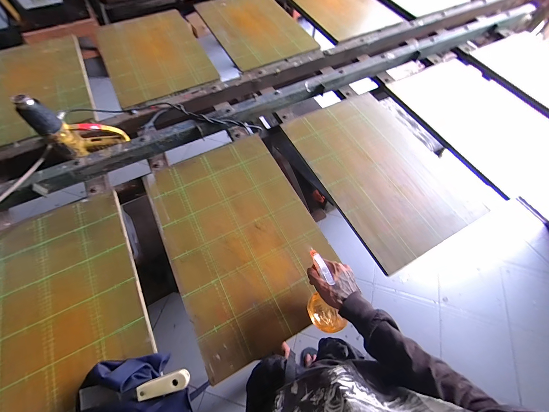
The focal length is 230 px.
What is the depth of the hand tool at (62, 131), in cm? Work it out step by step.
Edge pixels: (11, 98), (129, 141)
True span parallel to the image plane ~ 35.2 cm
Span in the image = sqrt((129 - 11)**2 + (141 - 98)**2) = 126 px
Depth = focal length * true span / span in the image = 230 * 35.2 / 126 = 64.3 cm
